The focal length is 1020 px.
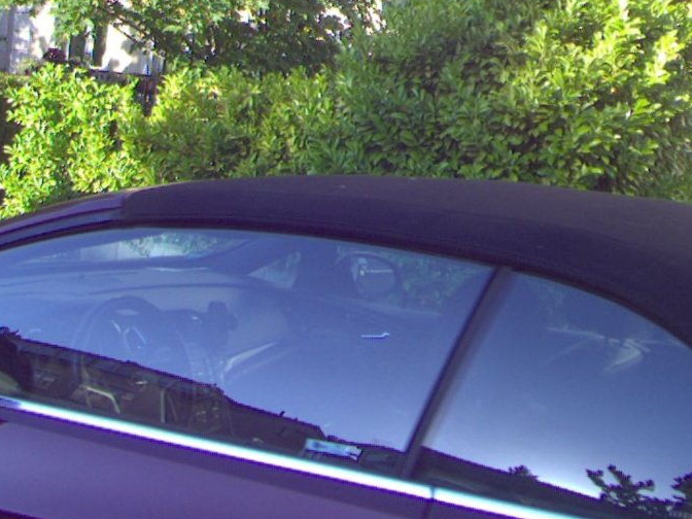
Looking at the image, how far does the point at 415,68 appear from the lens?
675 cm

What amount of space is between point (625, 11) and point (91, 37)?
5.99m

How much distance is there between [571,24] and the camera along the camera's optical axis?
6687mm

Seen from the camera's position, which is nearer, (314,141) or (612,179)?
(612,179)

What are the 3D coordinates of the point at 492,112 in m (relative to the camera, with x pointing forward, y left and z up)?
(6.46, -0.94, 0.91)

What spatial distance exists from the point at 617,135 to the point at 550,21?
84 cm

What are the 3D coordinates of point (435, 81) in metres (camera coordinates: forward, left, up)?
(6.90, -0.61, 1.17)

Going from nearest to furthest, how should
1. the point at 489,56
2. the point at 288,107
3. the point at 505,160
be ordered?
the point at 505,160
the point at 489,56
the point at 288,107

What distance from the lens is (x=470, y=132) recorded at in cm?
635

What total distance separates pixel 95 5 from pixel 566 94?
13.9 ft

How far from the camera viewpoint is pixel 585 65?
6636 mm

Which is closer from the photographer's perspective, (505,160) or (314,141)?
(505,160)

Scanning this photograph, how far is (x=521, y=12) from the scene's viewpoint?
22.7ft

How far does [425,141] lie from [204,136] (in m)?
1.95

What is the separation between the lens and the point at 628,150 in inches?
257

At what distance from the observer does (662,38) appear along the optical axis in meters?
7.28

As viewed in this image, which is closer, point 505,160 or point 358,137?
point 505,160

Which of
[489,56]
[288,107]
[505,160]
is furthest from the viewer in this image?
[288,107]

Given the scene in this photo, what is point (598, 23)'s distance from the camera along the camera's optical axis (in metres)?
6.79

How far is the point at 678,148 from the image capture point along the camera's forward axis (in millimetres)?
7716

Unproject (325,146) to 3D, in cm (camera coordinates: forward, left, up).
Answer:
(708, 14, 76)

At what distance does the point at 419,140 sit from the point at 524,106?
732 mm

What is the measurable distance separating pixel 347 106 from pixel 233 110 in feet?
2.86
